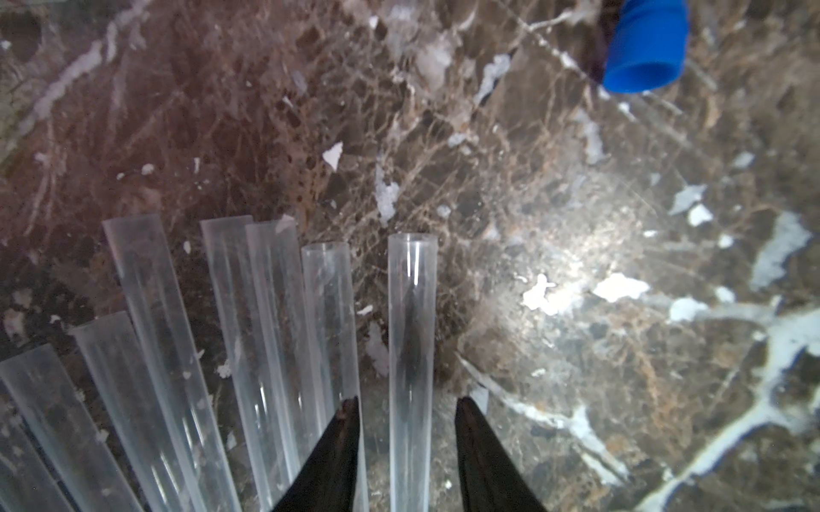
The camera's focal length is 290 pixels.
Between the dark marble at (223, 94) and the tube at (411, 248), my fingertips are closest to the tube.
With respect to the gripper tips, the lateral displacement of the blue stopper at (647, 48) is 57 mm to the right.
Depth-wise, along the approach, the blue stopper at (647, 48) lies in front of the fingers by 17 mm.
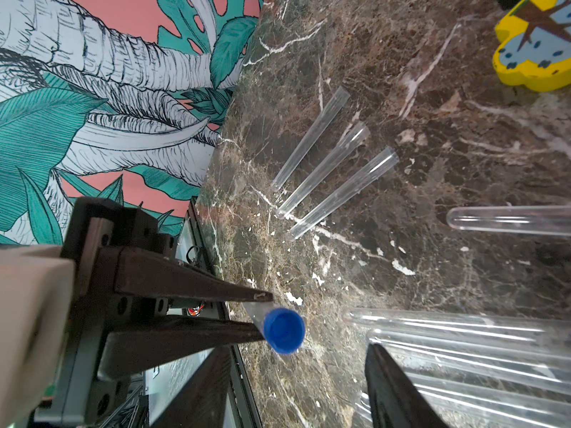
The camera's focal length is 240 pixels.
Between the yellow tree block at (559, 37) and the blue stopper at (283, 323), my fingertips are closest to the blue stopper.
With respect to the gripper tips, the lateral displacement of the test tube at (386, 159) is 76 mm to the right.
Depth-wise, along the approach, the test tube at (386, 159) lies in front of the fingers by 141 mm.
